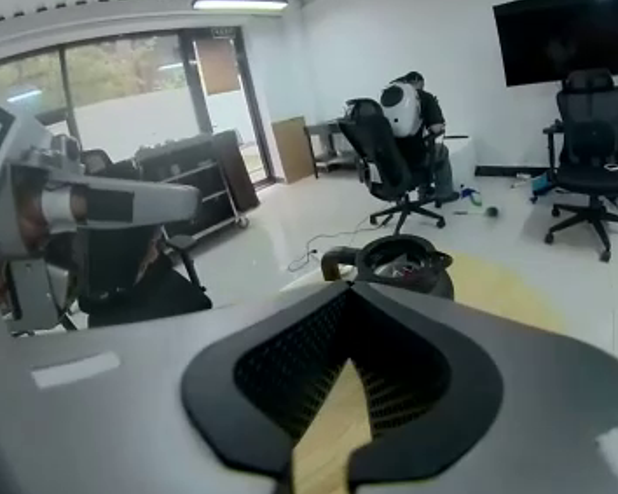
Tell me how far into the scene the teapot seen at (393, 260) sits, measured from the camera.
31.8 cm
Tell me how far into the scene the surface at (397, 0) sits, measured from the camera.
203.4 cm
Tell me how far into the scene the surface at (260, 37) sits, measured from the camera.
325.8 cm
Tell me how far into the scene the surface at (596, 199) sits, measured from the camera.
109.3 cm
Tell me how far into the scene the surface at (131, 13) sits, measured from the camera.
211.7 cm
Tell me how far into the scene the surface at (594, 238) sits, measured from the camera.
117.3 cm
